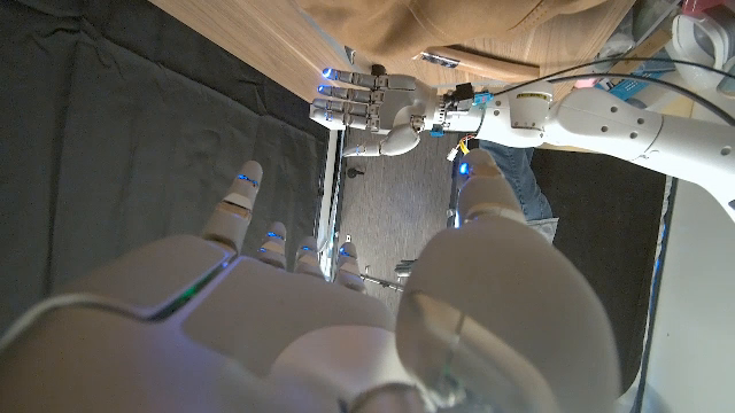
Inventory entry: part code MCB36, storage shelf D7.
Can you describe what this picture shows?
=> A pale robotic hand fills the foreground, with a second robotic arm and hand reaching in near a wooden surface, and dark fabric on the left.
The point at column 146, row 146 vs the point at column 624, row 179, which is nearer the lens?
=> point at column 146, row 146
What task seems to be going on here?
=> No clear task; both robot hands appear empty
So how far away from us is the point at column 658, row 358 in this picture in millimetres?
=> 1344
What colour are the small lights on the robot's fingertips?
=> Blue
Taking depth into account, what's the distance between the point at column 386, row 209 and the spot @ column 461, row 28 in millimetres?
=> 1754
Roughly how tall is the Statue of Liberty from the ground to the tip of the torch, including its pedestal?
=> It is about 93 metres tall, including its pedestal.
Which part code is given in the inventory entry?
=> The part code is MCB36.
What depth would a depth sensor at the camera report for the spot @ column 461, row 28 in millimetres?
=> 229
